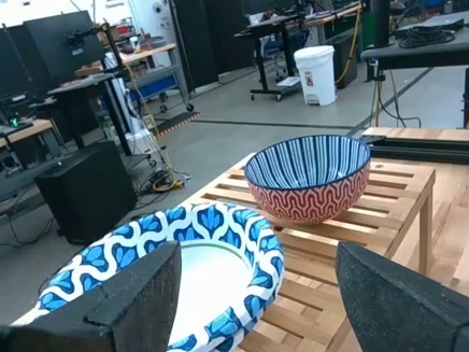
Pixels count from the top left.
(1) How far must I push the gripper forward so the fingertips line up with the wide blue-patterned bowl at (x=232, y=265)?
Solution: approx. 155 mm
